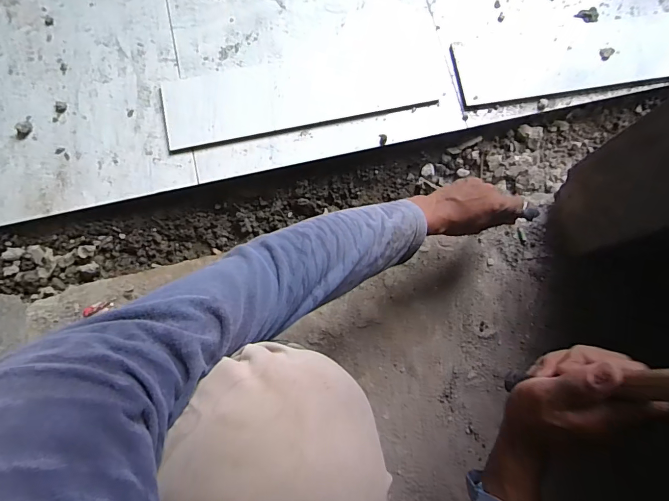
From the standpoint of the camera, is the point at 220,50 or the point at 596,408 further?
the point at 220,50

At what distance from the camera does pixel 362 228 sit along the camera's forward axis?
43.9 cm

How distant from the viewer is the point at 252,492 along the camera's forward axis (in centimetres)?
17.5

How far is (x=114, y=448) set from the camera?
0.547ft

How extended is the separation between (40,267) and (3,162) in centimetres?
19.7

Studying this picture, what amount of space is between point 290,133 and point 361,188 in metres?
0.17

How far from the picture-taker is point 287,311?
0.34m

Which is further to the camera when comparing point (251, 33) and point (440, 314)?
point (251, 33)

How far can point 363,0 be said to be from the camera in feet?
2.60

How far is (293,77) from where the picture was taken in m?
0.74

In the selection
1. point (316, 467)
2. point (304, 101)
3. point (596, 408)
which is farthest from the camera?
point (304, 101)

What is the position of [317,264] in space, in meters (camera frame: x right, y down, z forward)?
(-0.016, 0.014, 0.380)

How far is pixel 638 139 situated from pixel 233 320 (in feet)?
1.83

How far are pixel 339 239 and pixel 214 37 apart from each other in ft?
1.95

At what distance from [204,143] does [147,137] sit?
0.362 ft

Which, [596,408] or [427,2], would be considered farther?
[427,2]

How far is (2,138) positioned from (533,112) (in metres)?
0.99

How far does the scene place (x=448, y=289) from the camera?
0.68 meters

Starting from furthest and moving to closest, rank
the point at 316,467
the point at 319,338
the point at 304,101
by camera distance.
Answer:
1. the point at 304,101
2. the point at 319,338
3. the point at 316,467

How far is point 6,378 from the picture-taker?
0.17 metres

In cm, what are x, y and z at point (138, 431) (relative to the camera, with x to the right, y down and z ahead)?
(-8.8, 8.2, 18.0)

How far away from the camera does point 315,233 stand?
394 millimetres

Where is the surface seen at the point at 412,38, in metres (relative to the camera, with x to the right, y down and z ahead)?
(0.156, -0.422, 0.777)
